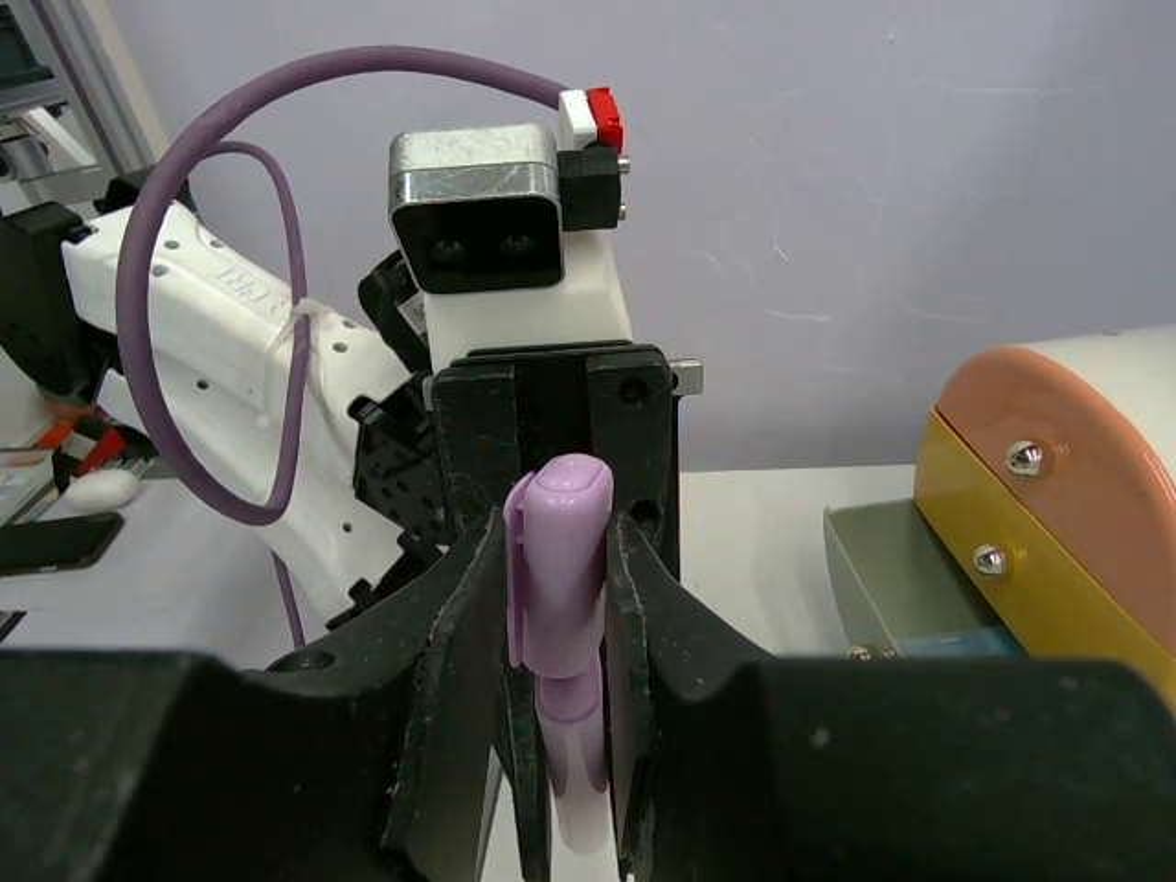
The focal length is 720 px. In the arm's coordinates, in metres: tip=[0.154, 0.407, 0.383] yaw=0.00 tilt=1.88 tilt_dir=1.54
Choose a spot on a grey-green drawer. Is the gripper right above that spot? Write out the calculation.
Grey-green drawer: at (882, 561)
Going straight down, the gripper lands at: (558, 531)
Offset right in the image ≈ 0.193 m
Offset up in the image ≈ 0.284 m (measured parallel to the ground, though from here the point appears below the landing spot)
Image right, in the arm's axes = (cos(yaw), sin(yaw)) = (cos(0.00), sin(0.00)) = (1.000, 0.000)
Image up, in the arm's axes = (-sin(yaw), cos(yaw)) = (0.000, 1.000)
Move = offset right × image right + offset up × image up = 0.193 × (1.000, 0.000) + 0.284 × (0.000, 1.000) = (0.193, 0.284) m
Goal = tip + move = (0.154, 0.407) + (0.193, 0.284) = (0.347, 0.691) m
Length of the move = √(0.193² + 0.284²) = 0.343 m
Lined up (within 0.02 m)? 0.343 ≥ 0.02, so no
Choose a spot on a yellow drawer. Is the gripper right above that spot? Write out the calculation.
Yellow drawer: at (1057, 577)
Going straight down, the gripper lands at: (558, 531)
Offset right in the image ≈ 0.233 m
Offset up in the image ≈ 0.162 m (measured parallel to the ground, though from here the point appears below the landing spot)
Image right, in the arm's axes = (cos(yaw), sin(yaw)) = (cos(0.00), sin(0.00)) = (1.000, 0.000)
Image up, in the arm's axes = (-sin(yaw), cos(yaw)) = (0.000, 1.000)
Move = offset right × image right + offset up × image up = 0.233 × (1.000, 0.000) + 0.162 × (0.000, 1.000) = (0.233, 0.162) m
Goal = tip + move = (0.154, 0.407) + (0.233, 0.162) = (0.387, 0.569) m
Length of the move = √(0.233² + 0.162²) = 0.284 m
Lined up (within 0.02 m)? 0.284 ≥ 0.02, so no
